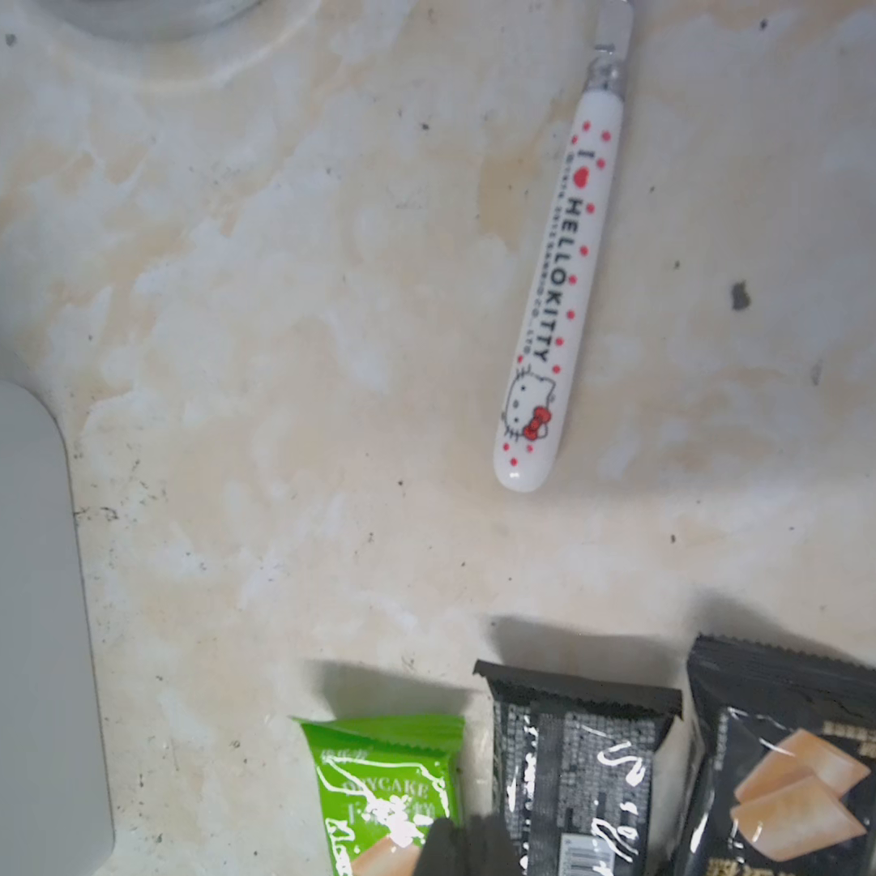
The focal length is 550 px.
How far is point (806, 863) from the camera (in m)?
0.13
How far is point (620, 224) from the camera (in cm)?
12.8
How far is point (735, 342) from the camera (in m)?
0.13
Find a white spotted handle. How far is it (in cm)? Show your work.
Position in the image: (551, 322)
Edge pixels: (543, 239), (600, 252)
Apparent span = √((600 - 543)² + (252 - 239)²) = 58 px
Actual span ≈ 1.3 cm
Distance from the camera = focal length · actual span / apparent span = 550 · 1.3 / 58 = 12.3 cm
